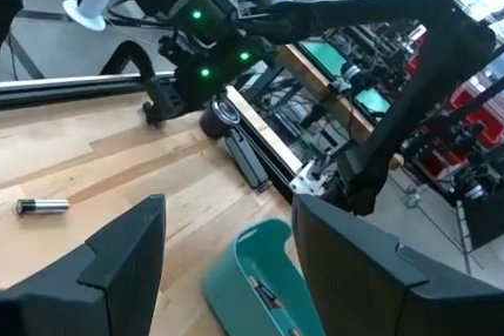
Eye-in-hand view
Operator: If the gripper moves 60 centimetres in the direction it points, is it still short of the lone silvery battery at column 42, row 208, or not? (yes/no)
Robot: No.
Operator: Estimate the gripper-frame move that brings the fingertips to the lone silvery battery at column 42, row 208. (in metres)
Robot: 0.172 metres to the left, then 0.137 metres down, then 0.247 metres forward.
